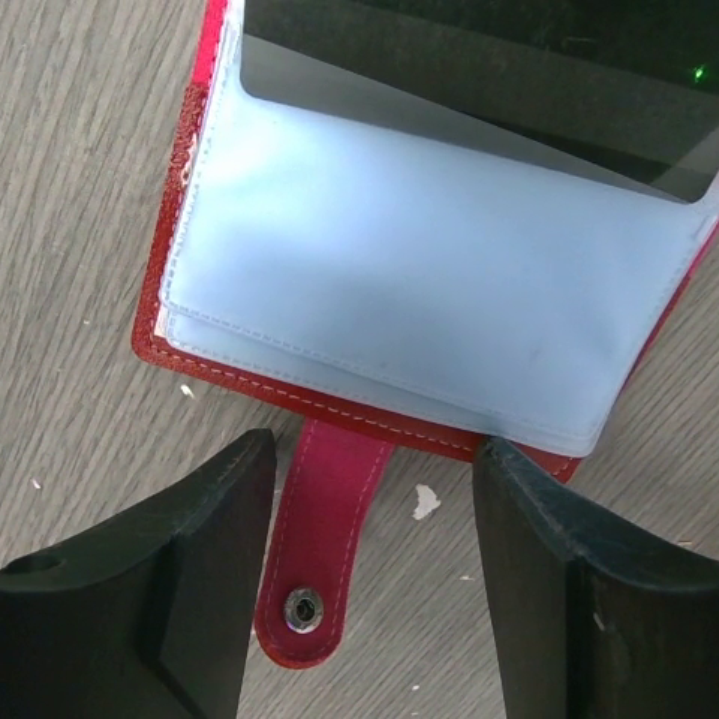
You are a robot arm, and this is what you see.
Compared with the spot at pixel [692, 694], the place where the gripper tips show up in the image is higher.
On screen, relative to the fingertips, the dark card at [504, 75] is higher.
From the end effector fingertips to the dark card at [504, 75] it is 0.082 metres.
